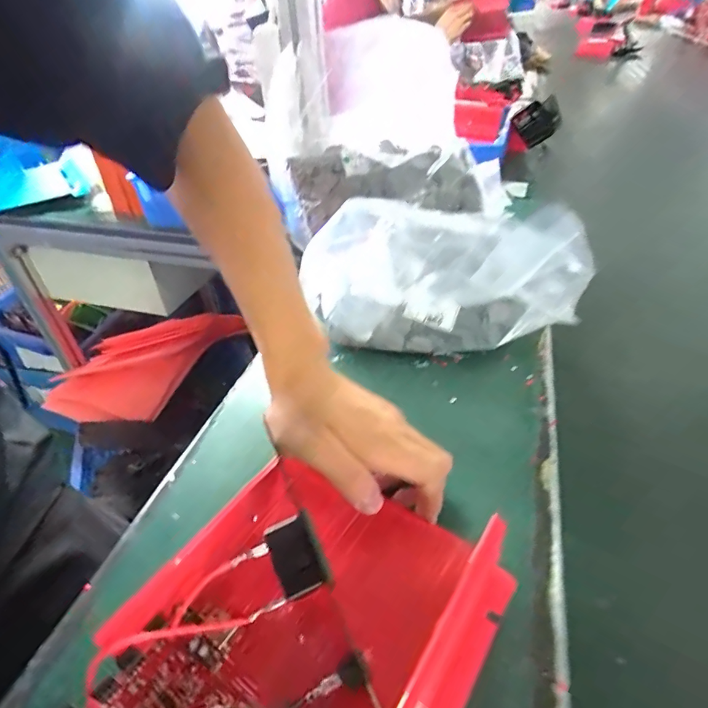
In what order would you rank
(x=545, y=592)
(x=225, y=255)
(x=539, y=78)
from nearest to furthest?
(x=545, y=592) → (x=225, y=255) → (x=539, y=78)

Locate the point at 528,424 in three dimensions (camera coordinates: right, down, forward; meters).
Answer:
(0.142, 0.058, 0.360)

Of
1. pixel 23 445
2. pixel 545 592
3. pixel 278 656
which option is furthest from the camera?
pixel 23 445

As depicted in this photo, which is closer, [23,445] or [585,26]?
[23,445]

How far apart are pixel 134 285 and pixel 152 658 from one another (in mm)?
807

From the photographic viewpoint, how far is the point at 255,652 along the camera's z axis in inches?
9.20

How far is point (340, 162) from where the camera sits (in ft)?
1.703

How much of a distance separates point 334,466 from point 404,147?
450 mm

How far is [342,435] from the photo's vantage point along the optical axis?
27.1 centimetres

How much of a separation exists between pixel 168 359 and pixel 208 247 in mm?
812

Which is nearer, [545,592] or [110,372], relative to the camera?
[545,592]

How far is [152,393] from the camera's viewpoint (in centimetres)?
103.5

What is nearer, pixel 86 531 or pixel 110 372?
pixel 86 531

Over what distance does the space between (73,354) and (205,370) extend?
0.305 metres

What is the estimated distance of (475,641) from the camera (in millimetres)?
245

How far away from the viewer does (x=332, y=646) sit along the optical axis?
8.99 inches

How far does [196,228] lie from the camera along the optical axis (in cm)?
33.7

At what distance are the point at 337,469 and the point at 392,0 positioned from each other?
1.293 m

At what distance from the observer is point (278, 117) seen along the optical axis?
1.831 feet

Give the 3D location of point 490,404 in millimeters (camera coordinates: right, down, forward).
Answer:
(117, 43, 378)

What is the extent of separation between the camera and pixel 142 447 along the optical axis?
0.986m

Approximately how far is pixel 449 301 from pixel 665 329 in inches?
48.00

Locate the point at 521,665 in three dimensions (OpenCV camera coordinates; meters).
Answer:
(0.091, 0.170, 0.241)
